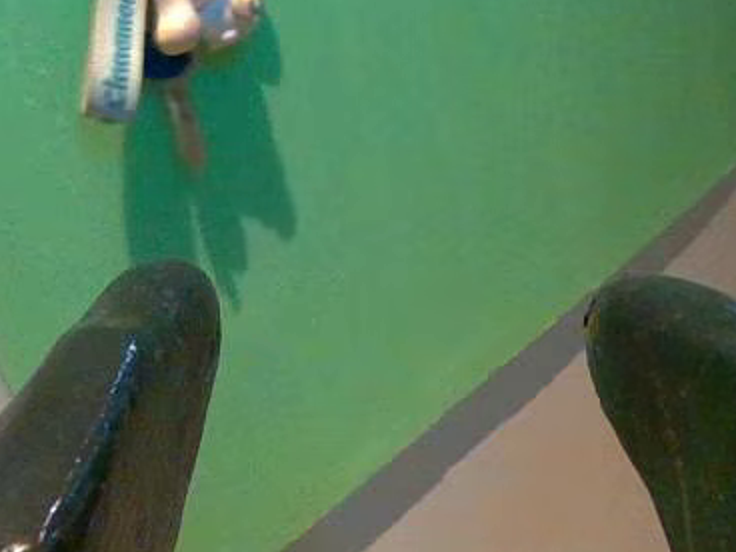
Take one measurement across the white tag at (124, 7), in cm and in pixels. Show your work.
Actual size ≈ 1.4 cm
Edges: (95, 4), (145, 10)
Apparent size = √((145 − 95)² + (10 − 4)²) = 50 px
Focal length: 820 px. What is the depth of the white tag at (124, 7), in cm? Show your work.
Distance = focal length × actual size / apparent size = 820 × 1.4 / 50 = 23.0 cm
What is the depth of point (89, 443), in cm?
6.4
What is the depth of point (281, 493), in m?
0.340
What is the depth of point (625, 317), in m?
0.095
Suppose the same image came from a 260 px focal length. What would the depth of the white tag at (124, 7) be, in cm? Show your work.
Distance = focal length × actual size / apparent size = 260 × 1.4 / 50 = 7.3 cm
